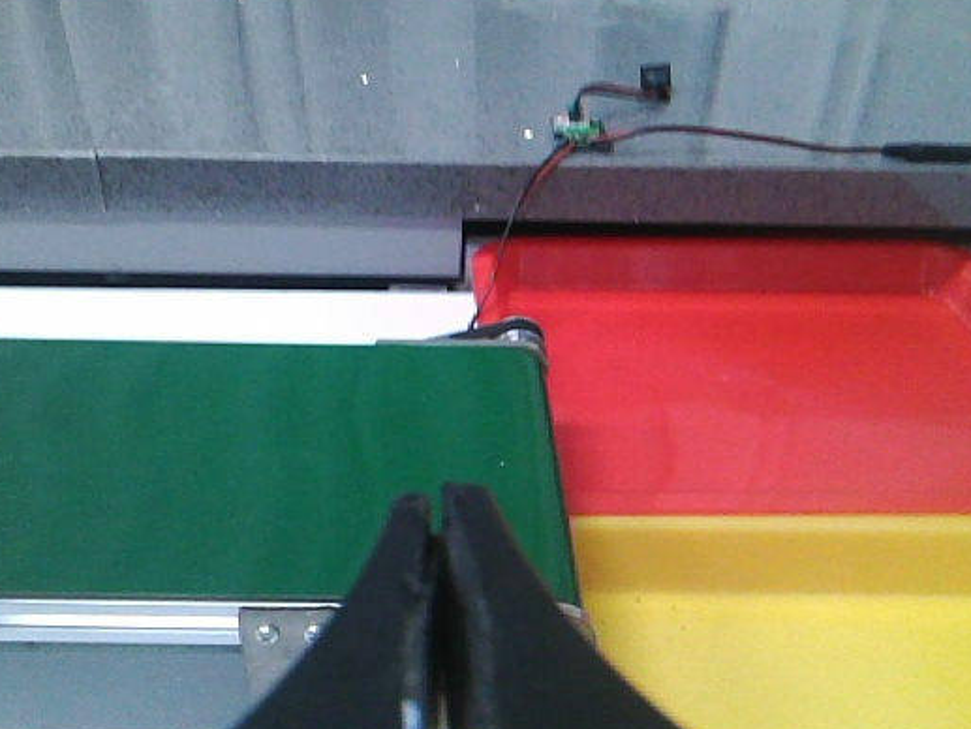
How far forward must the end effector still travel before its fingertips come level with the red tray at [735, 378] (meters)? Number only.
0.383
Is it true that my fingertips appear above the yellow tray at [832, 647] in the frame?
Yes.
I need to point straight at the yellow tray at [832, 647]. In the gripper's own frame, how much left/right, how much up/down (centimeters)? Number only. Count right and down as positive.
(15.4, 18.2)
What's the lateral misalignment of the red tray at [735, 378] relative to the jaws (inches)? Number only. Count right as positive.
6.6
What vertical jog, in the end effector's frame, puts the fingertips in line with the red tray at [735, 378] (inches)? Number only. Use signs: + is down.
5.9
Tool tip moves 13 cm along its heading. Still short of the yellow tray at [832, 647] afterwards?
Yes.
